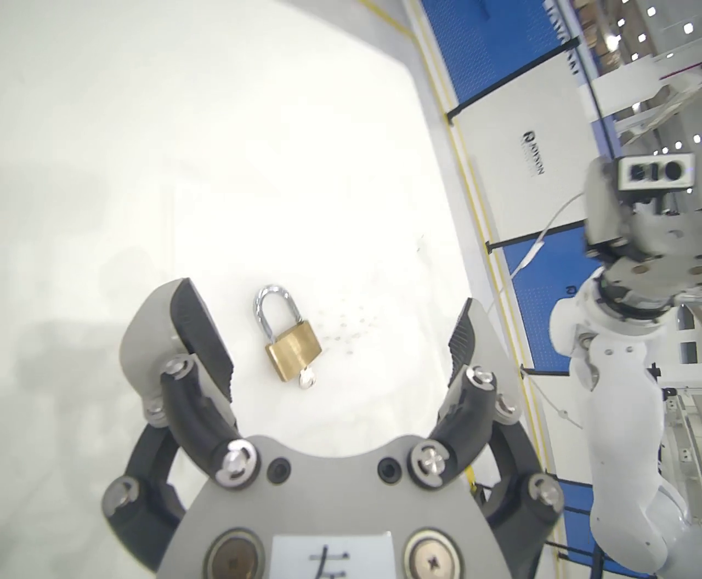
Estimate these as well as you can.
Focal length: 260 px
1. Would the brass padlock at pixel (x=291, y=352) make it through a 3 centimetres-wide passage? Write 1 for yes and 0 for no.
0
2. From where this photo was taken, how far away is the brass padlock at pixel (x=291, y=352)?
21.7 centimetres
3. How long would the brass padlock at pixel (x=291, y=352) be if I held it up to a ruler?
9.9 centimetres
